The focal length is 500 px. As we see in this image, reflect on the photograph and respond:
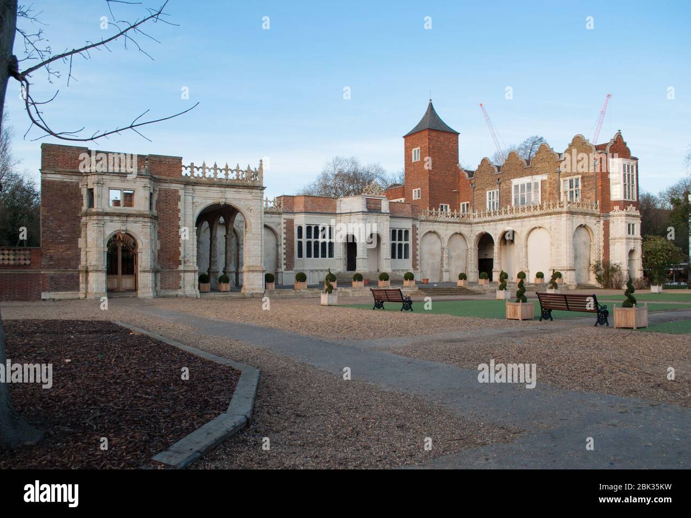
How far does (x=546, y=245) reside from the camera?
39838 mm

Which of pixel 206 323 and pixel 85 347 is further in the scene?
pixel 206 323

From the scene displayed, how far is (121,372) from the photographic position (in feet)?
25.3

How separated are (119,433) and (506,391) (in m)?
5.17

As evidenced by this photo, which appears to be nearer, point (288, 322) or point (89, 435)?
point (89, 435)

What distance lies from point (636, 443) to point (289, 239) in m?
34.7

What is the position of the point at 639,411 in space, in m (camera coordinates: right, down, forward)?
(3.70, 1.93, 6.32)

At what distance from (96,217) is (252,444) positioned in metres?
23.3

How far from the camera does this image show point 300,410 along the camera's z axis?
6456 mm

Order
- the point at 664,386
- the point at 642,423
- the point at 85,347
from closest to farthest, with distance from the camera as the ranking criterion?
the point at 642,423
the point at 664,386
the point at 85,347

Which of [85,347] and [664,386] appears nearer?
[664,386]

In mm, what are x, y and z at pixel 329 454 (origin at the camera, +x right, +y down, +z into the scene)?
(-160, 1904, 4919)

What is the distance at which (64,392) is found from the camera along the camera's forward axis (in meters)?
6.42

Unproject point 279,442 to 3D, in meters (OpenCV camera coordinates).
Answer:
(-0.68, 1.91, 5.25)

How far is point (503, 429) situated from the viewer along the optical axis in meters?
5.66

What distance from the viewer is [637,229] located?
40.2 metres

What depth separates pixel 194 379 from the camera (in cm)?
744

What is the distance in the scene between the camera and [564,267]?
123 ft

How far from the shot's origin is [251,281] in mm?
29383

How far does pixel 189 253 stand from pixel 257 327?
49.4 ft

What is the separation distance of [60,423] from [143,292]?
22.6 meters

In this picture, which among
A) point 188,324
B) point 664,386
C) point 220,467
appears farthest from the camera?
point 188,324
